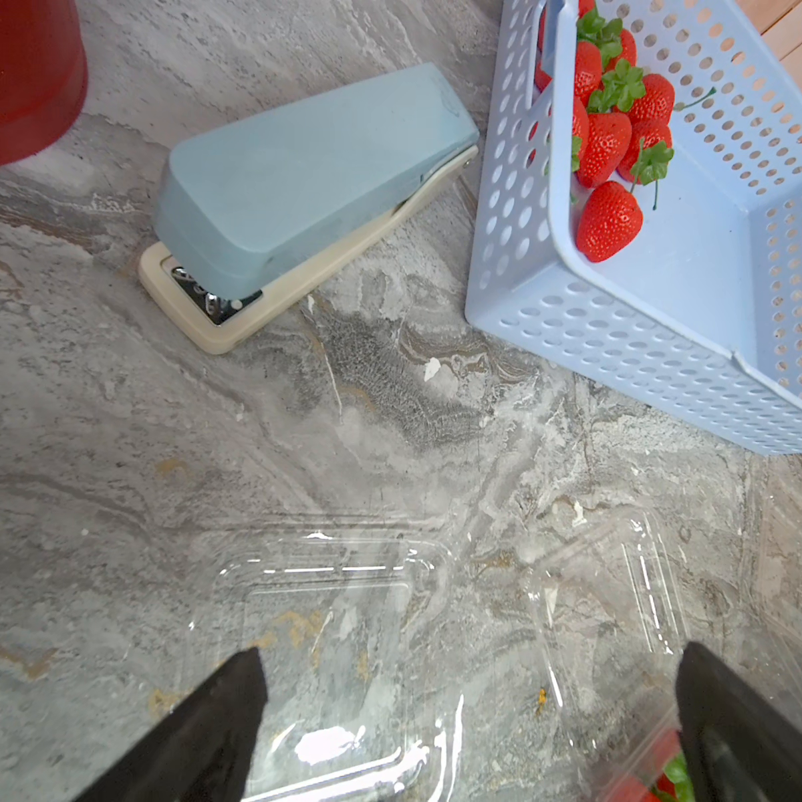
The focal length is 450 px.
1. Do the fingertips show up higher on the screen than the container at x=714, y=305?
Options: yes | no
no
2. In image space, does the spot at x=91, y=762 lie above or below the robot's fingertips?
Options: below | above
below
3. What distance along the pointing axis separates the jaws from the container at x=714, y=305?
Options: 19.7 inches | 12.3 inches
12.3 inches
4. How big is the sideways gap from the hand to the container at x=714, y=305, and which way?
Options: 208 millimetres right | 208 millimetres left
208 millimetres right
